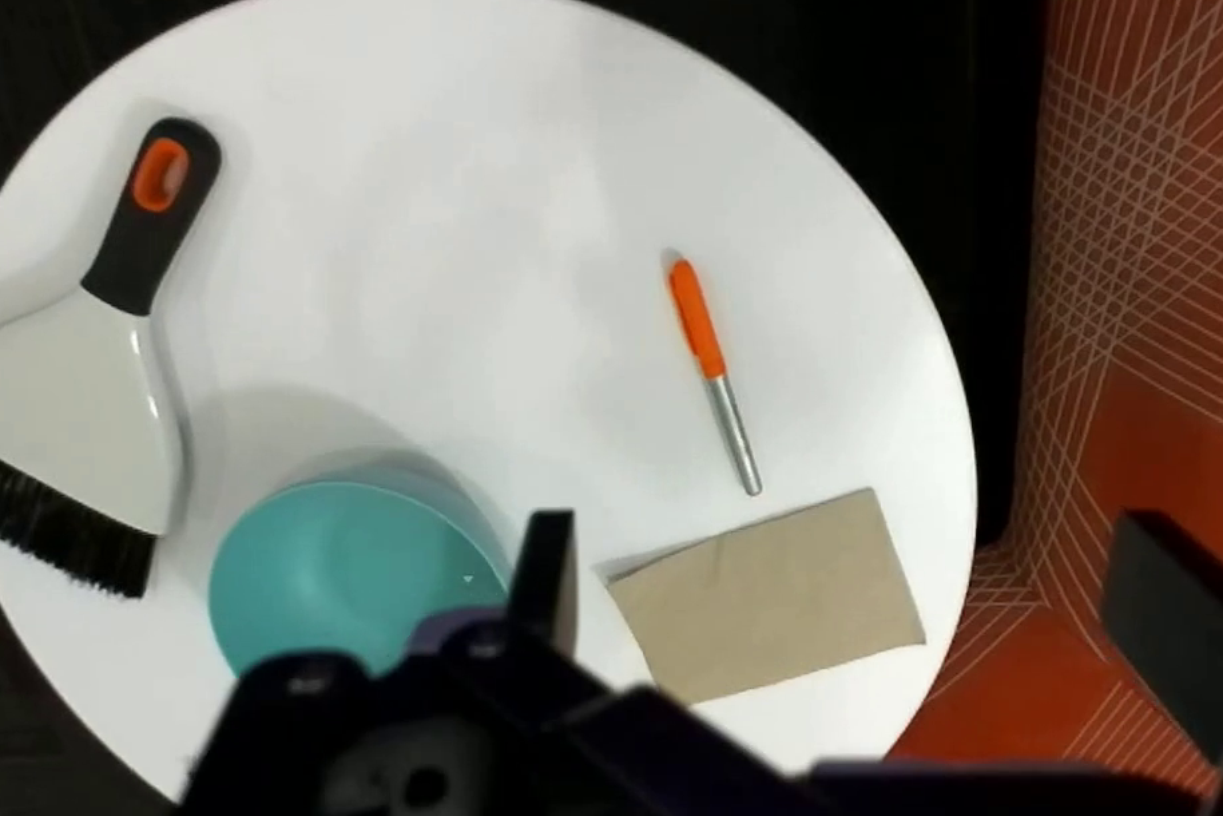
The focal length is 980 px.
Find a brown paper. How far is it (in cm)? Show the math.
Location: (779, 601)
Edges: (640, 645), (898, 564)
Apparent size = √((898 - 640)² + (645 - 564)²) = 270 px
Physical size ≈ 16.5 cm
Distance = focal length × physical size / apparent size = 980 × 16.5 / 270 = 59.9 cm
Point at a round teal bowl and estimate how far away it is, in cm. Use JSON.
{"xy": [362, 554], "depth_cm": 58.7}
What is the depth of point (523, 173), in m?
0.499
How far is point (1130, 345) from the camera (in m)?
0.824
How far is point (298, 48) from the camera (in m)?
0.473
